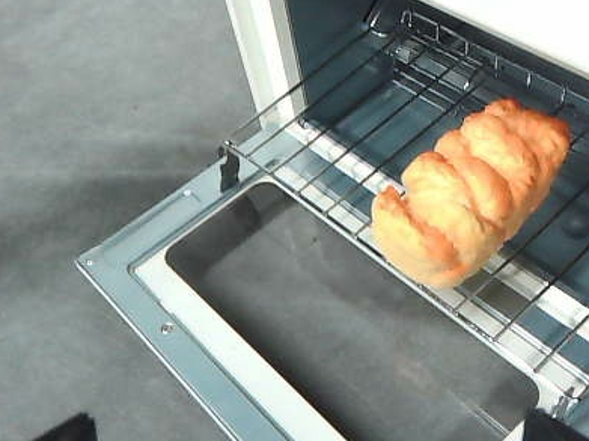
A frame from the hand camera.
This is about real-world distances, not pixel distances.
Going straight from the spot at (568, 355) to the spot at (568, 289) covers 1.5 inches.
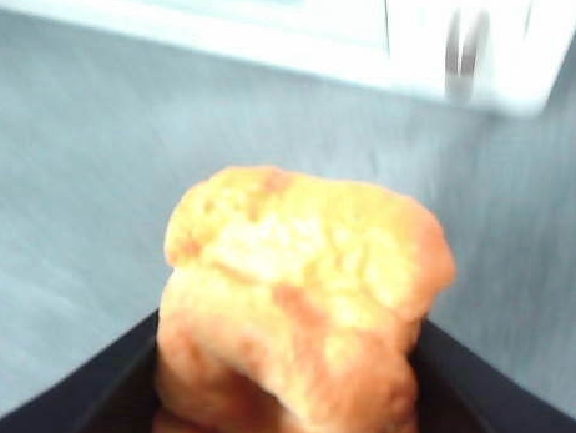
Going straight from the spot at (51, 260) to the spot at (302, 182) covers 9.2 inches.
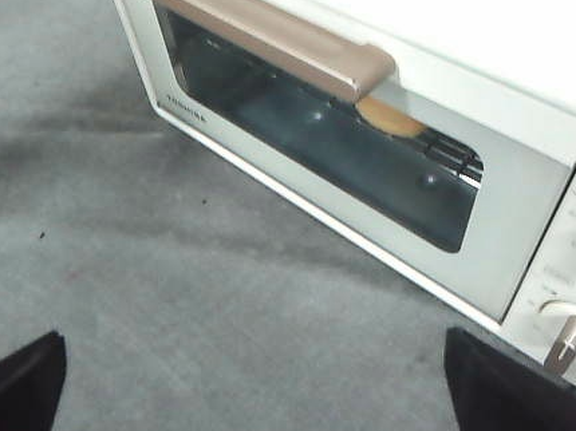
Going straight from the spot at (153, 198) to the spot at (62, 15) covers 10.8 inches.
